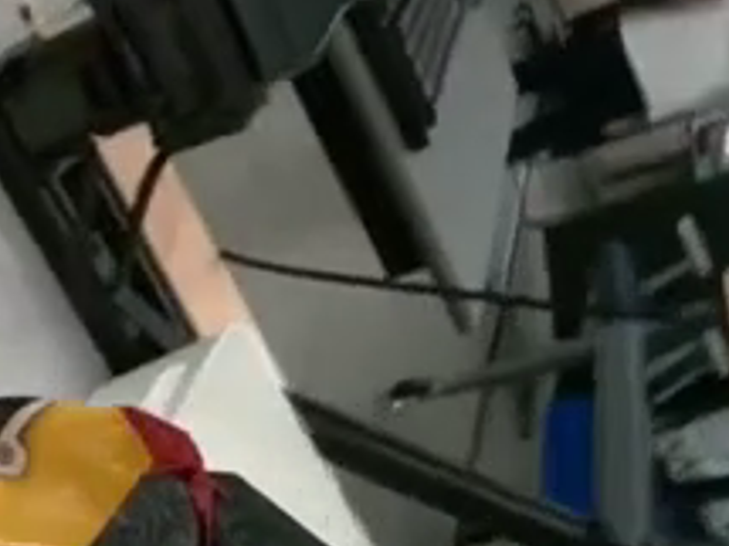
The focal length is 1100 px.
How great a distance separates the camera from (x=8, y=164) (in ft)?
1.702

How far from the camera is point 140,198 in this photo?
1.880 ft

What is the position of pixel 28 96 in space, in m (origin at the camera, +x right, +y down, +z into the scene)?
(-0.160, -0.086, 0.512)

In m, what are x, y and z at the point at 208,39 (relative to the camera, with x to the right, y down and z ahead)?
(-0.070, -0.104, 0.491)

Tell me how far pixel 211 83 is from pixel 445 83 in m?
0.618

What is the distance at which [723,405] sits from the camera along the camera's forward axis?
10.768ft

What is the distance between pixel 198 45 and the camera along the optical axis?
1.612 ft

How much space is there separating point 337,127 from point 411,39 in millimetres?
100

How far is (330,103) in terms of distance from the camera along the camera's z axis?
902 mm

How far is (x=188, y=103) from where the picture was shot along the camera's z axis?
1.653 ft

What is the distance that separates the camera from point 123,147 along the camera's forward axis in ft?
1.997

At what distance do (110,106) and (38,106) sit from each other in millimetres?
35

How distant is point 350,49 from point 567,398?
8.276 ft

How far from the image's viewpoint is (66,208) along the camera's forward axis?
0.539m

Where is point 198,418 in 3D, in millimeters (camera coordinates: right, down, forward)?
(-73, 63, 475)

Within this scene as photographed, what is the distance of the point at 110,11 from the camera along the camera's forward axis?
0.500 metres
